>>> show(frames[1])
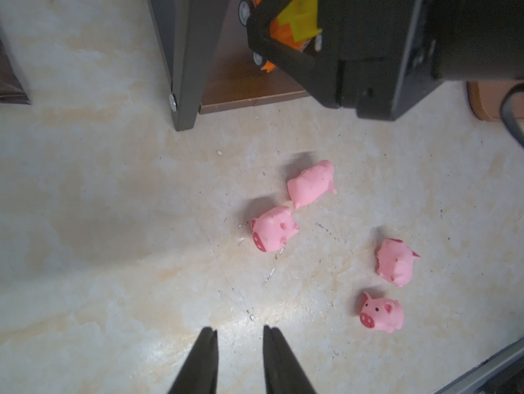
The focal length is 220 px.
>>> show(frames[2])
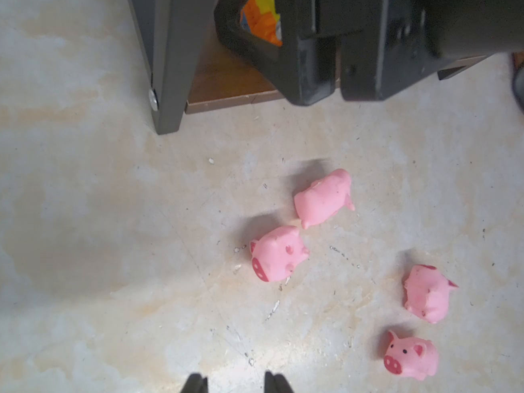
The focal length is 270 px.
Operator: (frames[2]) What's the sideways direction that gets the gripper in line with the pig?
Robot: right
